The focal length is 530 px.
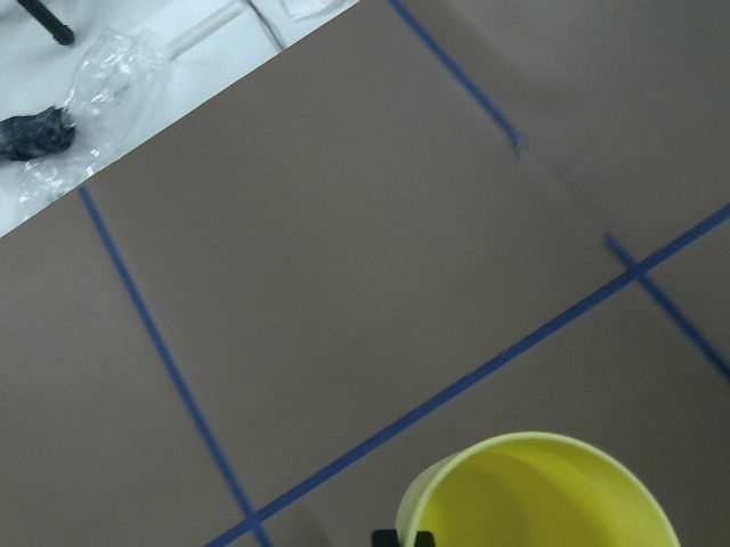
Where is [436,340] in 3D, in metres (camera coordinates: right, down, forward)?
(0.062, 0.056, 0.467)

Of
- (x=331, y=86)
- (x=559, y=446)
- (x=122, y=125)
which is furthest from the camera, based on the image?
(x=122, y=125)

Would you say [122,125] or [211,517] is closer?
[211,517]

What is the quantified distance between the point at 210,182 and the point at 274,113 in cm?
9.9

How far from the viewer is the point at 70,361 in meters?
0.525

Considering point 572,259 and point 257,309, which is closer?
point 572,259

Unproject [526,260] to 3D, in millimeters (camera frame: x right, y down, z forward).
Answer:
(143, -14, 471)

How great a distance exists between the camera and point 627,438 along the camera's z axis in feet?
1.383

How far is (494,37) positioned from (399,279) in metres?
0.267

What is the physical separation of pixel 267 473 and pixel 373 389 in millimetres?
118

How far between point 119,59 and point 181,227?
34.9 centimetres

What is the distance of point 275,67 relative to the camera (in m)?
0.569

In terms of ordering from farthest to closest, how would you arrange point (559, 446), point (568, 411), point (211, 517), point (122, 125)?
point (122, 125) > point (211, 517) > point (568, 411) > point (559, 446)

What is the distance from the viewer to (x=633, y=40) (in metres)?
0.506

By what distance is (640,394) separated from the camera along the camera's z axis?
1.403ft

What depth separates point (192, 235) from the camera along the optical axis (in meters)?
0.536

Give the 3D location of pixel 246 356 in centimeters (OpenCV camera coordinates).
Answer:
(-11.0, 7.4, 49.4)

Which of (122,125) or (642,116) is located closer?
(642,116)

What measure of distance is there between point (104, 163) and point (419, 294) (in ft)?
1.564

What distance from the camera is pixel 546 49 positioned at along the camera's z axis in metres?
0.519

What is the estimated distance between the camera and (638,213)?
46.4 centimetres

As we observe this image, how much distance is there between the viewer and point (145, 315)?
0.523 metres

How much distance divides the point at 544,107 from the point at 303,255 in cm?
26.9
